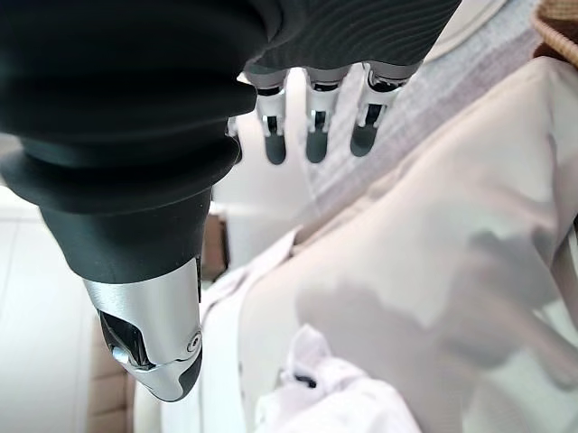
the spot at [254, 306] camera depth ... 580 mm
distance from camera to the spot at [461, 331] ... 282 mm
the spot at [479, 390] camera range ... 266 mm
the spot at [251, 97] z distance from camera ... 67 mm
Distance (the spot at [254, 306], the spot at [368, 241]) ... 311 mm
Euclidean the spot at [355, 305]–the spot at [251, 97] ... 314 mm
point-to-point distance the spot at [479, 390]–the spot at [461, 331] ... 53 mm
